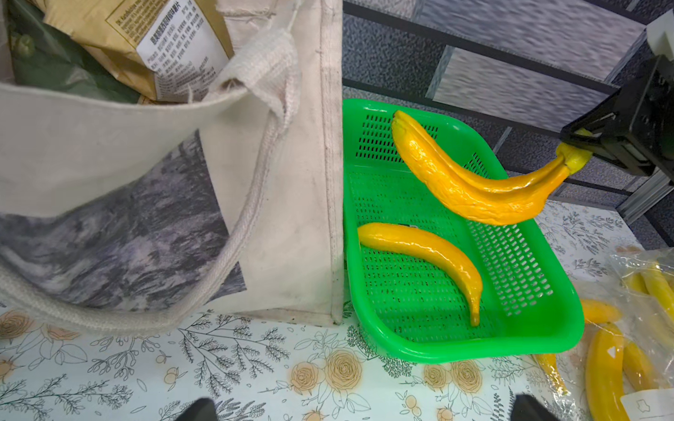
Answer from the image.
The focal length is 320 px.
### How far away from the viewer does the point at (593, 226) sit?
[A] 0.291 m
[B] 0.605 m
[B]

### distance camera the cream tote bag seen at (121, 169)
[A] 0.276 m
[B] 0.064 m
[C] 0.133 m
[C]

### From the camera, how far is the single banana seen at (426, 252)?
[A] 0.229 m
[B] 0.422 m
[B]

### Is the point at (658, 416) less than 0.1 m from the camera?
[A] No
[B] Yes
[A]

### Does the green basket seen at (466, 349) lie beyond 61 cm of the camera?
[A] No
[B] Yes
[A]

